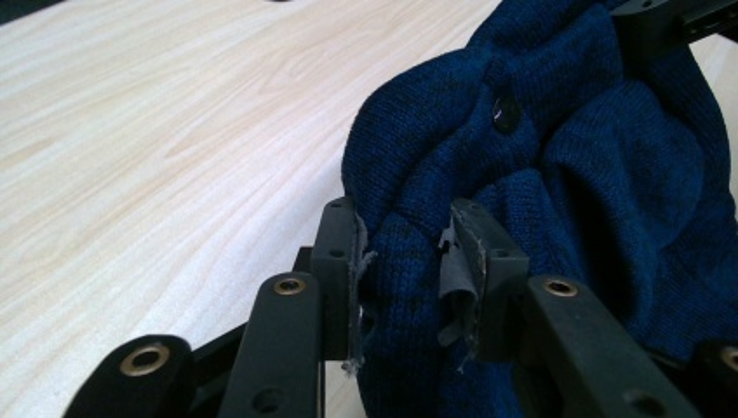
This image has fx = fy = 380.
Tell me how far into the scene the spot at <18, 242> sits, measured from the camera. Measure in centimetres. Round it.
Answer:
19 cm
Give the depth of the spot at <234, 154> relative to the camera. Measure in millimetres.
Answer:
227 mm
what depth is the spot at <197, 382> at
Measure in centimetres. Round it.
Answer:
6 cm
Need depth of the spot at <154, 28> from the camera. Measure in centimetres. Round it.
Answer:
28 cm
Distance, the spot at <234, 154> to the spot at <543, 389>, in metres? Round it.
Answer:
0.21 m
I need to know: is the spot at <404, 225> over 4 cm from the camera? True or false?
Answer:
true
